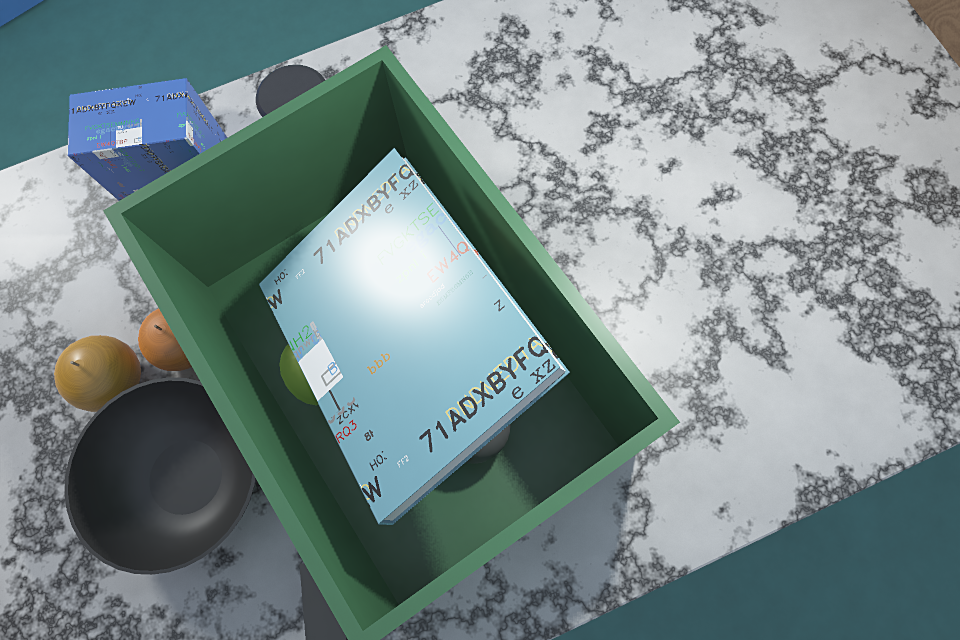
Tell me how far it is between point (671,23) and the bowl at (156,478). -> 27.9 inches
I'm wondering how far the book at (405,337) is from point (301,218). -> 10.1 inches
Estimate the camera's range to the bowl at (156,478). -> 25.5 inches
